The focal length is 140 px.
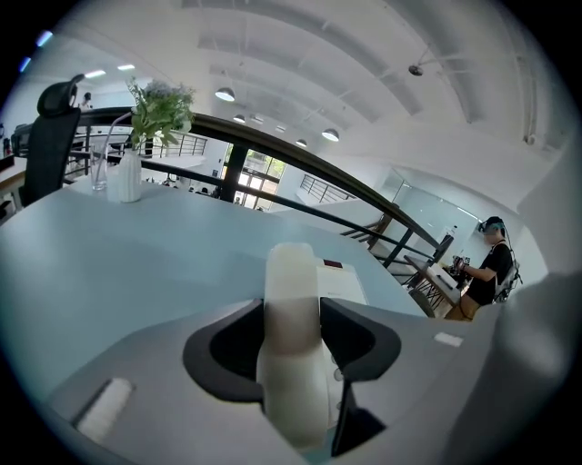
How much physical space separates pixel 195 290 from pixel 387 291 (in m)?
0.47

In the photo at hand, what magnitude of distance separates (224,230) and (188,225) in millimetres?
79

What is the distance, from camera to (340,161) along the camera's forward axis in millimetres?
4648

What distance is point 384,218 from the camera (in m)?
2.66

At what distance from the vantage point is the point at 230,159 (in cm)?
46.5

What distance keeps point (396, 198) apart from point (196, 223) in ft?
16.88

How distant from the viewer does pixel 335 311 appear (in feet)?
0.25

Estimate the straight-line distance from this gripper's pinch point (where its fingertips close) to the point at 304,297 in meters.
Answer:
0.02

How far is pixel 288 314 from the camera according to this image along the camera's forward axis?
0.09 metres

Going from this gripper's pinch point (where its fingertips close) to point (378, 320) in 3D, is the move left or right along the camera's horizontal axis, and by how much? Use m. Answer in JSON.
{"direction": "right", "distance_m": 0.036}

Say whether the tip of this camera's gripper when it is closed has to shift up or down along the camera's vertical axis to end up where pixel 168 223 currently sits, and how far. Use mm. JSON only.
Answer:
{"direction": "up", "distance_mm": 70}

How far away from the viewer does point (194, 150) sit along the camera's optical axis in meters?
4.65

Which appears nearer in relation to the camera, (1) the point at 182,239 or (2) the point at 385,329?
(2) the point at 385,329

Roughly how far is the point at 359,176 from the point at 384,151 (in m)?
1.05

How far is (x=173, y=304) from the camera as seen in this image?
121 mm

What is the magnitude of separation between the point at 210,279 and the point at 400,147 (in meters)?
4.20

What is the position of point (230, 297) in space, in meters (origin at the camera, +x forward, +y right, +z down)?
(0.168, -0.081, 0.090)

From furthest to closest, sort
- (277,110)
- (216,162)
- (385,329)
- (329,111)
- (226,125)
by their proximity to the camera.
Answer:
1. (216,162)
2. (277,110)
3. (329,111)
4. (226,125)
5. (385,329)

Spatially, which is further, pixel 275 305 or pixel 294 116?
pixel 294 116

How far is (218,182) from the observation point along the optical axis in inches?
19.80

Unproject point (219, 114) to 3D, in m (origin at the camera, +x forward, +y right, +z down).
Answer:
(4.230, -2.887, -4.803)

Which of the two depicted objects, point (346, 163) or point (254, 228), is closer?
point (254, 228)

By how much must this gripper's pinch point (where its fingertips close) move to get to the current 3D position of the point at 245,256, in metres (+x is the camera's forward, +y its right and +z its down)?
(0.142, -0.094, -0.006)

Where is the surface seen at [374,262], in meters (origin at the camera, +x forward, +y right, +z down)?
(0.498, 0.340, 0.123)

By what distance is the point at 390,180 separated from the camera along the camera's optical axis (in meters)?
3.54

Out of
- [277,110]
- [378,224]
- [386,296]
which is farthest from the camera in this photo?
[277,110]

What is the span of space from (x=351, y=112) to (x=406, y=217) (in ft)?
14.60
